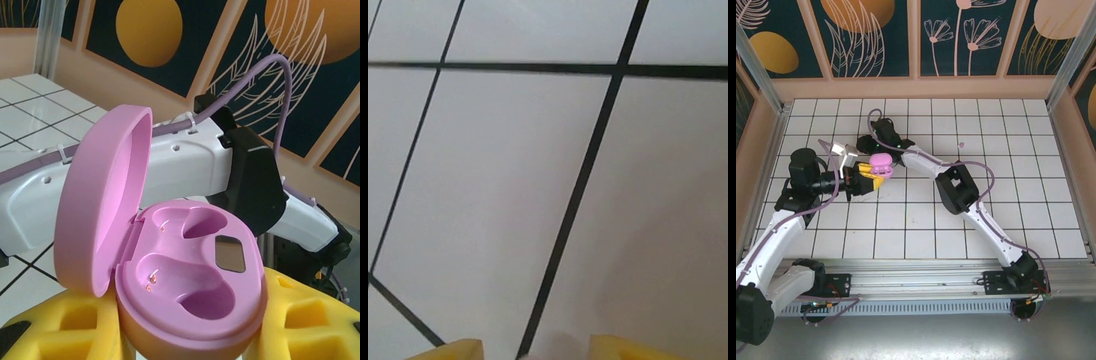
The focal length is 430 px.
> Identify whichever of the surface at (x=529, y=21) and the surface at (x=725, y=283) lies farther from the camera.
The more distant is the surface at (x=529, y=21).
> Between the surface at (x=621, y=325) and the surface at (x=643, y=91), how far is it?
Close to 6.0 centimetres.
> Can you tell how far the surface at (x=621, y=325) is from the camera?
The surface at (x=621, y=325) sits about 10.2 centimetres away.
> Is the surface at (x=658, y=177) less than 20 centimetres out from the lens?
Yes.
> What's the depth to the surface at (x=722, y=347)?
8.6 centimetres from the camera.
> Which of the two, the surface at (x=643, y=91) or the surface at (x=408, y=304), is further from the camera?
Probably the surface at (x=408, y=304).
